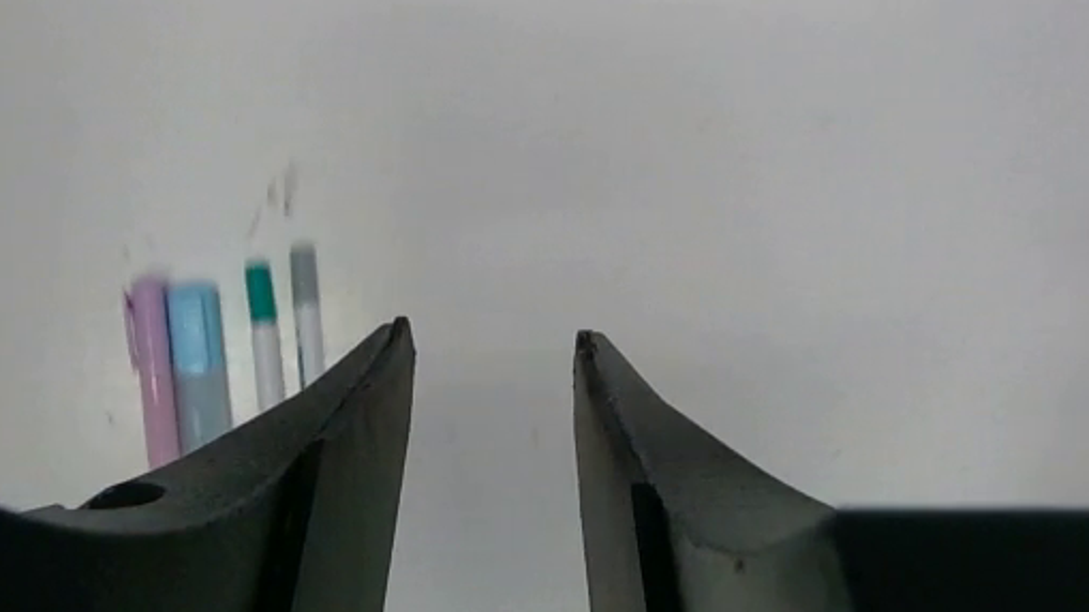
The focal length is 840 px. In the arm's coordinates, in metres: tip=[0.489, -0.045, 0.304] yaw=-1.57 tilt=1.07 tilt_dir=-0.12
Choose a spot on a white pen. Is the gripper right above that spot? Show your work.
White pen: at (268, 381)
Spot straight below the gripper: (390, 378)
Error right in the picture ≈ -0.062 m
Error up in the picture ≈ -0.003 m
Picture right, in the arm's axes = (cos(yaw), sin(yaw)) = (cos(-1.57), sin(-1.57)) = (0.001, -1.000)
Picture up, in the arm's axes = (-sin(yaw), cos(yaw)) = (1.000, 0.001)
Move = error right × picture right + error up × picture up = -0.062 × (0.001, -1.000) + (-0.003) × (1.000, 0.001) = (-0.003, 0.062) m
New position = tip + move = (0.489, -0.045) + (-0.003, 0.062) = (0.486, 0.017) m
Distance to move = √((-0.003)² + 0.062²) = 0.062 m
Lined up (within 0.02 m)? 0.062 ≥ 0.02, so no
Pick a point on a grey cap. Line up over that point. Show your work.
Grey cap: at (302, 255)
Spot straight below the gripper: (390, 378)
Error right in the picture ≈ -0.049 m
Error up in the picture ≈ 0.064 m
Picture right, in the arm's axes = (cos(yaw), sin(yaw)) = (cos(-1.57), sin(-1.57)) = (0.001, -1.000)
Picture up, in the arm's axes = (-sin(yaw), cos(yaw)) = (1.000, 0.001)
Move = error right × picture right + error up × picture up = -0.049 × (0.001, -1.000) + 0.064 × (1.000, 0.001) = (0.064, 0.049) m
New position = tip + move = (0.489, -0.045) + (0.064, 0.049) = (0.553, 0.004) m
Distance to move = √(0.064² + 0.049²) = 0.081 m
Lined up already (within 0.02 m)? 0.081 ≥ 0.02, so no
